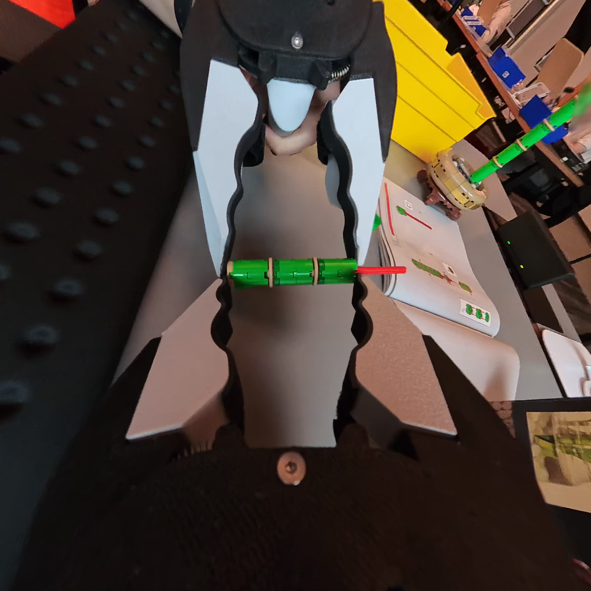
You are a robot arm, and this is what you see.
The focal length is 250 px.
the point at (25, 43) depth (from camera) - 0.258 m
the point at (151, 267) ↔ the point at (387, 414) distance - 0.137 m
range the point at (578, 140) to the point at (516, 387) - 2.704 m
the point at (567, 11) distance from the point at (25, 43) - 8.019 m
